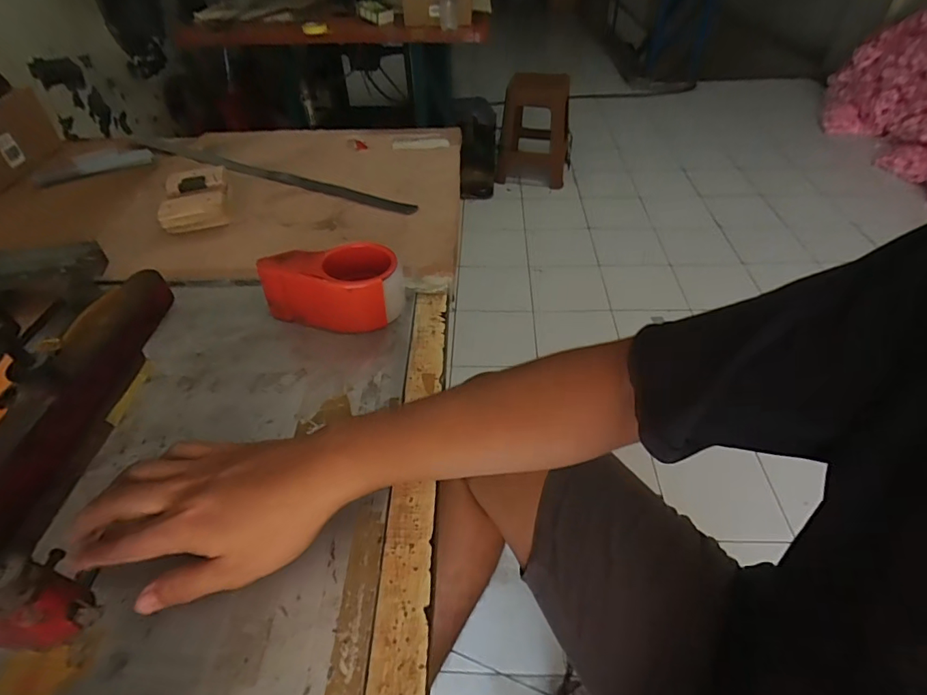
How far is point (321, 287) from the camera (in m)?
0.465
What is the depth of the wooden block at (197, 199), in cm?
66.9
